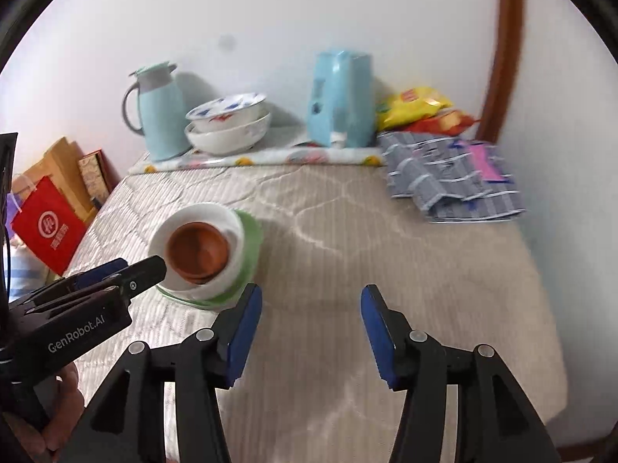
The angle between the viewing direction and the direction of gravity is 40°.
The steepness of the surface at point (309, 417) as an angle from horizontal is 0°.
